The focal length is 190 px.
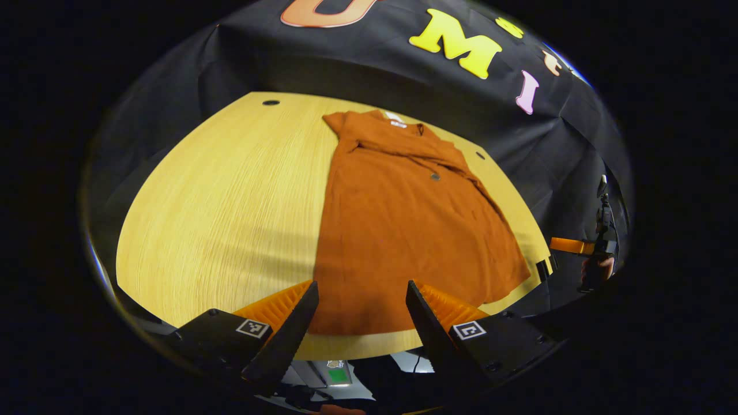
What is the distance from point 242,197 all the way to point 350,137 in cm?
23.4

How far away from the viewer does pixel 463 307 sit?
91 mm

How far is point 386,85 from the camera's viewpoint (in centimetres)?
47.1

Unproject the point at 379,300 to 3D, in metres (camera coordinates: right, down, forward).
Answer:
(0.012, 0.105, 0.169)

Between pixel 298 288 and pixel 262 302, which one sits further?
pixel 298 288

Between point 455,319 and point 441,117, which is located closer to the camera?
point 455,319

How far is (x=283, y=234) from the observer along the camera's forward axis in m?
0.186

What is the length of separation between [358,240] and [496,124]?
33.43 inches

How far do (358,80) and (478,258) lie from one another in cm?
62.6

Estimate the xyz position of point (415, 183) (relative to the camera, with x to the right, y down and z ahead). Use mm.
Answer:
(82, -55, 306)

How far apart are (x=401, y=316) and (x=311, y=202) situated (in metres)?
0.187

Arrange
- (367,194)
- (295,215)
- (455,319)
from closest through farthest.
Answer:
1. (455,319)
2. (295,215)
3. (367,194)

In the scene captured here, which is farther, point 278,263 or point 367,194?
point 367,194

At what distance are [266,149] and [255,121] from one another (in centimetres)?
14.1

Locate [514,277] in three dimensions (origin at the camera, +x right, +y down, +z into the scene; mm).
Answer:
(282, 146, 250)

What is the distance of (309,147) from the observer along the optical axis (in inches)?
11.71

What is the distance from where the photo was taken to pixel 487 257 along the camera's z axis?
253 millimetres

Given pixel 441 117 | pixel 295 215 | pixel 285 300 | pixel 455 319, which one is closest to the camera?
pixel 455 319

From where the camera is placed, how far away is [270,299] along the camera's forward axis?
3.88 inches

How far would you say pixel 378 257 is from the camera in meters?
0.202

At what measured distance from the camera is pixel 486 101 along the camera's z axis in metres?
0.477

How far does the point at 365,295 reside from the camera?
0.555ft

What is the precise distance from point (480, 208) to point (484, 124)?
56.0 cm
